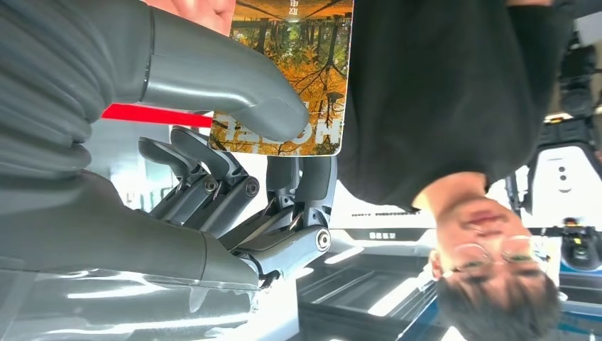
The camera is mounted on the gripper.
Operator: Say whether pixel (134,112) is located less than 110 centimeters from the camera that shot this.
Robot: Yes
